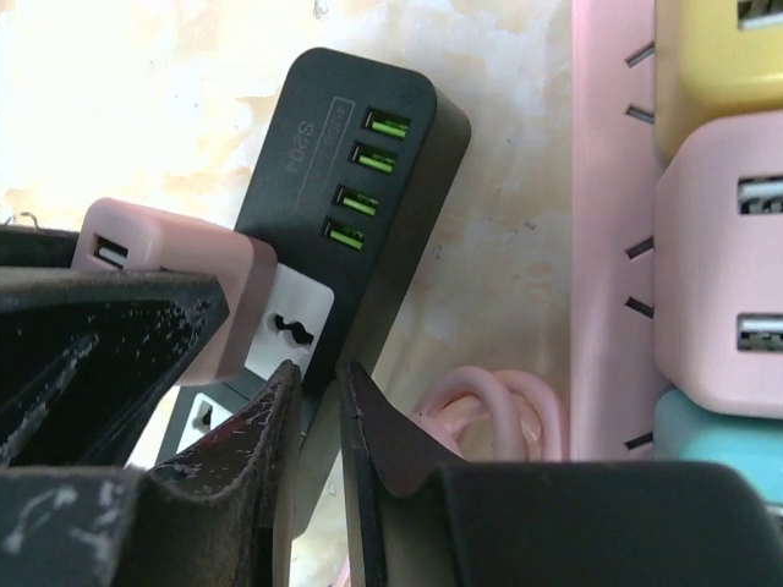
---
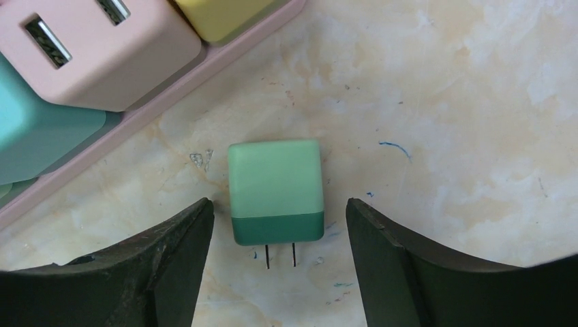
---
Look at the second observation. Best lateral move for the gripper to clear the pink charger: right.
